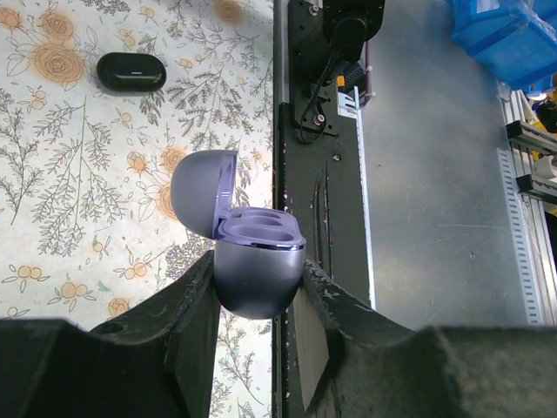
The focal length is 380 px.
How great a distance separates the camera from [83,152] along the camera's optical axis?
0.339 metres

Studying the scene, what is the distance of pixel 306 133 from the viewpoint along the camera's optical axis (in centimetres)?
47.5

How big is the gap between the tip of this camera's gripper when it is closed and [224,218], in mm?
40

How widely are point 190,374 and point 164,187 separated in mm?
303

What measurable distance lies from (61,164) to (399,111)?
1.558 ft

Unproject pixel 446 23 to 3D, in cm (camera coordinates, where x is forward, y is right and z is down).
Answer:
(72.9, 32.2, -35.6)

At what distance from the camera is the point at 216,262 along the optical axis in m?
0.113

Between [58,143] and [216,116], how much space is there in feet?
0.539

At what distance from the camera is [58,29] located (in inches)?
13.93

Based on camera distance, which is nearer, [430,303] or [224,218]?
[224,218]

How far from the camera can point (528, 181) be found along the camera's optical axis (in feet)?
2.307

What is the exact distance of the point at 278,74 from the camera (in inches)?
19.10

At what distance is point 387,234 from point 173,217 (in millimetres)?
288

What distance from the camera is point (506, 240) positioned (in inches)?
25.62

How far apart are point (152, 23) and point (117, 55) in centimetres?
7.9

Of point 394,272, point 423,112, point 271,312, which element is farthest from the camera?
point 423,112

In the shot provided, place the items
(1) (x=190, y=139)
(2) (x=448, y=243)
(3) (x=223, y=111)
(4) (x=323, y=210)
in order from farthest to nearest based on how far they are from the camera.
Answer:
(2) (x=448, y=243) → (4) (x=323, y=210) → (3) (x=223, y=111) → (1) (x=190, y=139)

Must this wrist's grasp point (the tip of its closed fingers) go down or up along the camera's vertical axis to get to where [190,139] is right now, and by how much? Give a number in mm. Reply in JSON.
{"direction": "up", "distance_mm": 94}

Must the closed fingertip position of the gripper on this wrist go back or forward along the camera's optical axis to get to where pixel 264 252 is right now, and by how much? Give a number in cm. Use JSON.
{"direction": "back", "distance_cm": 4.4}

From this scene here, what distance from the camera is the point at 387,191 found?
529 mm

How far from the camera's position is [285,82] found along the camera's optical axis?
48.3 cm

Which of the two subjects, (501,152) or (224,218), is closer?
(224,218)

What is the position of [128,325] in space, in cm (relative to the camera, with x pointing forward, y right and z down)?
(7.2, -3.0, 2.3)

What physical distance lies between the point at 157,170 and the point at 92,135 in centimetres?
6.8

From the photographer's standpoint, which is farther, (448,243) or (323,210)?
(448,243)

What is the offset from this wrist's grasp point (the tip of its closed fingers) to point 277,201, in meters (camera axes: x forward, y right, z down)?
(0.292, 0.007, -0.029)

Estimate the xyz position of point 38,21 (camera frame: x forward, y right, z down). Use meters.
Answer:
(0.346, -0.230, -0.180)
